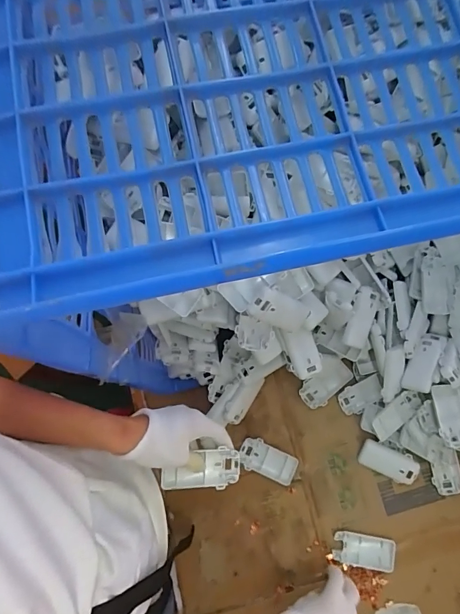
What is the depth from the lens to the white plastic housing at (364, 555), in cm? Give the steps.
Edge pixels: (332, 549), (395, 559)
Real size across the line of sight: about 10.1 cm
Apparent size = sqrt((395 - 332)^2 + (559 - 549)^2) = 64 px
Focal length: about 390 px
Depth = focal length * real size / apparent size = 390 * 10.1 / 64 = 61.5 cm
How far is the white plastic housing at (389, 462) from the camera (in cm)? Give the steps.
Edge pixels: (360, 451), (418, 475)
Real size across the line of sight: about 10.4 cm
Apparent size = sqrt((418 - 360)^2 + (475 - 451)^2) = 63 px
Depth = focal length * real size / apparent size = 390 * 10.4 / 63 = 64.4 cm
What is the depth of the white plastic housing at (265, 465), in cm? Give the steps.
Edge pixels: (239, 449), (296, 473)
Real size across the line of sight: about 10.5 cm
Apparent size = sqrt((296 - 239)^2 + (473 - 449)^2) = 62 px
Depth = focal length * real size / apparent size = 390 * 10.5 / 62 = 66.0 cm
